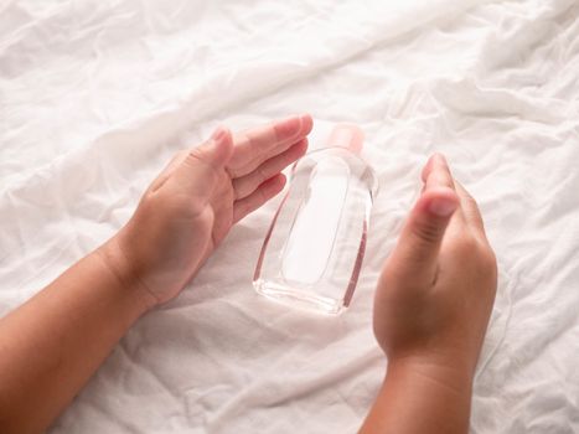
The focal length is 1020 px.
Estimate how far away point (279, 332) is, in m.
0.571
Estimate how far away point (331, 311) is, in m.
0.577
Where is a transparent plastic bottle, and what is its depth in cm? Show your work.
Location: (320, 227)
Edges: (295, 304), (352, 125)
Apparent size = √((352 − 295)² + (304 − 125)²) = 188 px
True size ≈ 11.0 cm
Depth = focal length × true size / apparent size = 1020 × 11.0 / 188 = 59.7 cm
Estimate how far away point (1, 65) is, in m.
0.673
